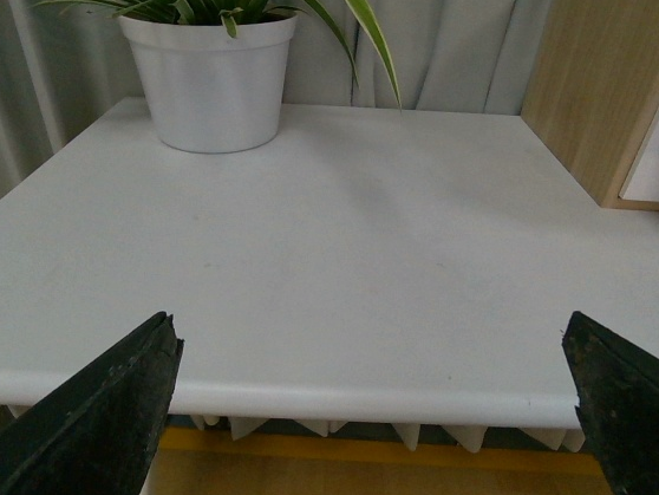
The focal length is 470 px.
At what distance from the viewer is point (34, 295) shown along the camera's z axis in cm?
31.8

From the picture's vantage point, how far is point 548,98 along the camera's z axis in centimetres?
58.2

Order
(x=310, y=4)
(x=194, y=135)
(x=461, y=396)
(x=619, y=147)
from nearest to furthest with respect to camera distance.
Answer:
(x=461, y=396) < (x=619, y=147) < (x=194, y=135) < (x=310, y=4)

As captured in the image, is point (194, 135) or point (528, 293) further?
point (194, 135)

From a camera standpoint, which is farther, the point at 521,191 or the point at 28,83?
the point at 28,83

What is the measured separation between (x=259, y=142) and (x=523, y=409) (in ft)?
1.279

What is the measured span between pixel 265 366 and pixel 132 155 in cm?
33.2

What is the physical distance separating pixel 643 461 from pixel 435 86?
2.055 ft

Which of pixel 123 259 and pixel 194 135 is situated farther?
pixel 194 135

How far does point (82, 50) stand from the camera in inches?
23.94

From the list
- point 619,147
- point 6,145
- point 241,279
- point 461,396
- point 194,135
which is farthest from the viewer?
point 6,145

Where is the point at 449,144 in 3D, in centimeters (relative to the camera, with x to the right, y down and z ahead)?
(14.6, -12.5, 57.6)

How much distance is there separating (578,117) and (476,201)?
16.5 centimetres

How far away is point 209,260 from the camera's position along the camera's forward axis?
36.2 centimetres

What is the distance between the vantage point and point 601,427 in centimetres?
8.8

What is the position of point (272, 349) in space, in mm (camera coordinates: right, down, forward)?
(-35, 63, 291)

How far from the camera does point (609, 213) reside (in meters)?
0.460

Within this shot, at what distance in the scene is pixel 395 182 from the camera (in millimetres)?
488

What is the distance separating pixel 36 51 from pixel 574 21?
2.031ft

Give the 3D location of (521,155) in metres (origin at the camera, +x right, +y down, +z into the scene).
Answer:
(0.228, -0.110, 0.562)

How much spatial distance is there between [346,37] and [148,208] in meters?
0.346

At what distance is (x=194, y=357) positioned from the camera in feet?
0.925

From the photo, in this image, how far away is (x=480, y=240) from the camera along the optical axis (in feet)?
1.343
